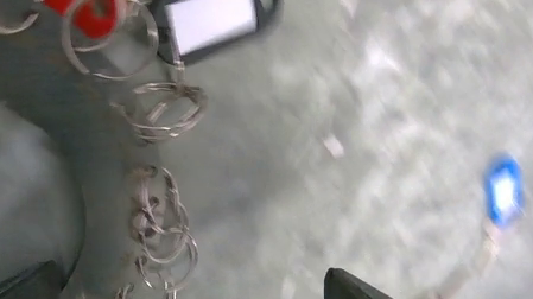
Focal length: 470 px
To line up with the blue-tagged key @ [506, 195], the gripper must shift right.
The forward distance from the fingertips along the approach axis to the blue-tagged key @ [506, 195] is 10.9 centimetres.
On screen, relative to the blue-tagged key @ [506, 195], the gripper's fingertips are lower.
